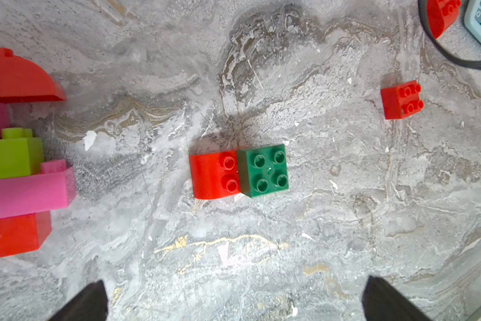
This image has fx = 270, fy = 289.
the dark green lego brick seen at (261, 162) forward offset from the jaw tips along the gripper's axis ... 9.8 centimeters
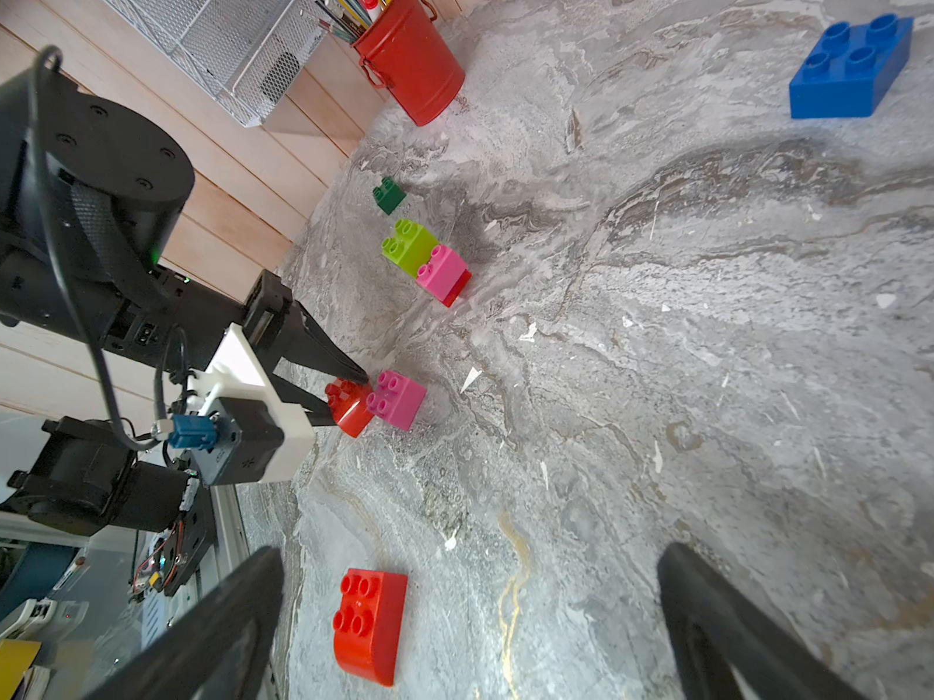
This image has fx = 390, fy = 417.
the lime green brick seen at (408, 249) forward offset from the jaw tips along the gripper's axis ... 21.9 centimeters
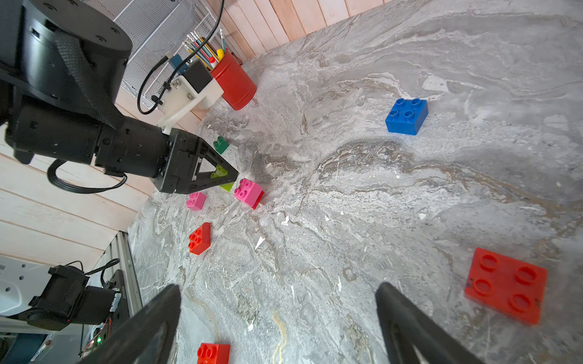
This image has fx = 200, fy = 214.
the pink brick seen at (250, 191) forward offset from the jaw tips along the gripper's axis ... 21.9 centimeters
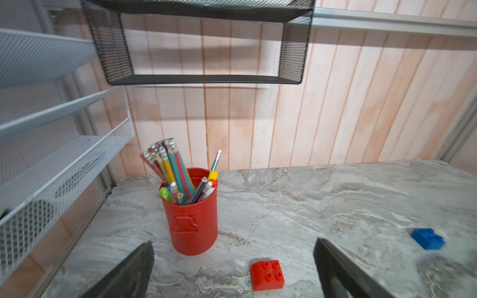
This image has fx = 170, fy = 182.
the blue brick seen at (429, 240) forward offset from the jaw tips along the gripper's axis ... 14.3 centimeters
